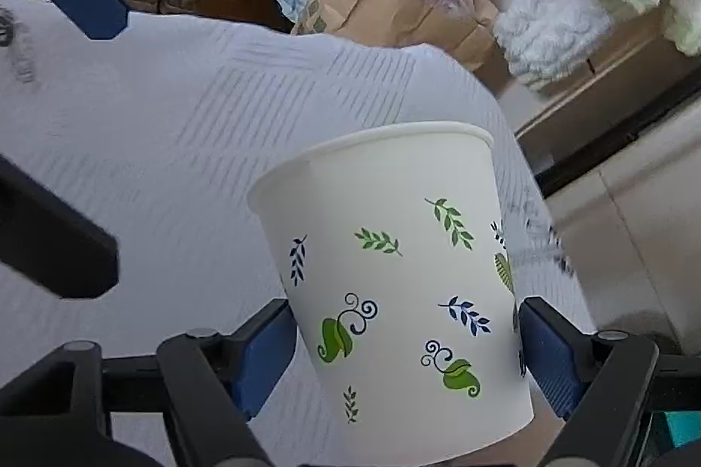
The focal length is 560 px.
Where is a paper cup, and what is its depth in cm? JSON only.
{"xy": [383, 225], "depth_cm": 11.5}
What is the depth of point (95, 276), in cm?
9.1
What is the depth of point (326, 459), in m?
0.211
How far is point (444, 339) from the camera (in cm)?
11.2
